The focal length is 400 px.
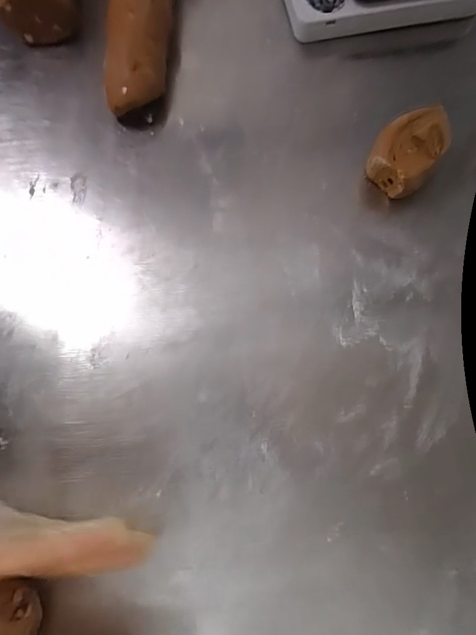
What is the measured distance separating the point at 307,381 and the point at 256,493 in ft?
0.261

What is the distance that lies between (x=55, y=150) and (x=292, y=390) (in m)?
0.275

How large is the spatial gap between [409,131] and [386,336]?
14.9 centimetres

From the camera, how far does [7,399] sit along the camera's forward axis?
0.273m

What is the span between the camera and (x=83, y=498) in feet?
0.832

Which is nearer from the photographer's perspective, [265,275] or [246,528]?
[246,528]

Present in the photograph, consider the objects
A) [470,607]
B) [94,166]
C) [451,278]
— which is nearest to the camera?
[470,607]

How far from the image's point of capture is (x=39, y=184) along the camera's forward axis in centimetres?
31.7

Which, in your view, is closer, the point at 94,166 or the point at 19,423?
the point at 19,423

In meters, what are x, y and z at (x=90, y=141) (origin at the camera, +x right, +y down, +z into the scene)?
(-0.125, -0.148, 0.334)

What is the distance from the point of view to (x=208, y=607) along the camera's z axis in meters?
0.239

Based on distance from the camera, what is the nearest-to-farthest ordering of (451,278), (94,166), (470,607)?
(470,607)
(451,278)
(94,166)

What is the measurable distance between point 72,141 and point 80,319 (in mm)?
160

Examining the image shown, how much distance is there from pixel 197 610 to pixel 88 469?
108mm

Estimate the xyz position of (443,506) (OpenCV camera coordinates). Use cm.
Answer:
(12.9, 11.9, 25.0)

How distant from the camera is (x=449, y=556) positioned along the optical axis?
24.1 cm

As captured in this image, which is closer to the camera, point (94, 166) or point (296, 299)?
point (296, 299)

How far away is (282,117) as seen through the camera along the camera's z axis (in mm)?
398

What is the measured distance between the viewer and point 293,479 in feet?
0.843

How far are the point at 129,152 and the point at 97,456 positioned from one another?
23.9cm

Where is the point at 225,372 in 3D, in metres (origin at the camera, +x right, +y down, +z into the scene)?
(-0.009, 0.038, 0.276)

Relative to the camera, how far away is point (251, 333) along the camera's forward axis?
0.281 meters

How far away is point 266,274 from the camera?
295 millimetres
